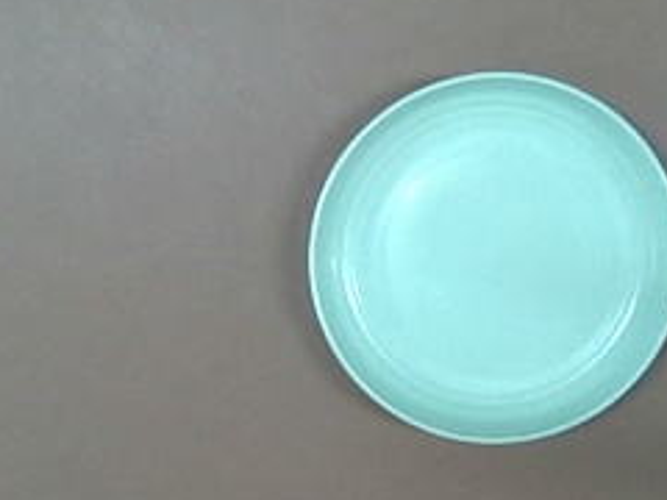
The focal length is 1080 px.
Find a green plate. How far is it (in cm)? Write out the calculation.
Pixel: (496, 256)
Edge pixels: (496, 73), (496, 443)
Size in the image = 443 - 73 = 370 px
Actual size: about 20.0 cm
Distance from the camera = focal length * actual size / size in the image = 1080 * 20.0 / 370 = 58.4 cm
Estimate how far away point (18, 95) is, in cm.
61.0
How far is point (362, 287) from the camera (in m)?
0.603
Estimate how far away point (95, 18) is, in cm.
60.1
